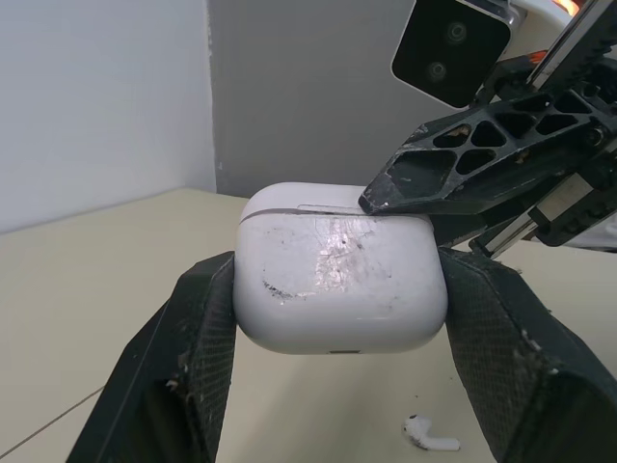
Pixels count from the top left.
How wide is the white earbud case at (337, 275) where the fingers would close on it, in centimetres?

I'd say 4.8 cm.

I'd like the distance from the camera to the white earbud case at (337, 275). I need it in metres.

I'd estimate 0.084 m.

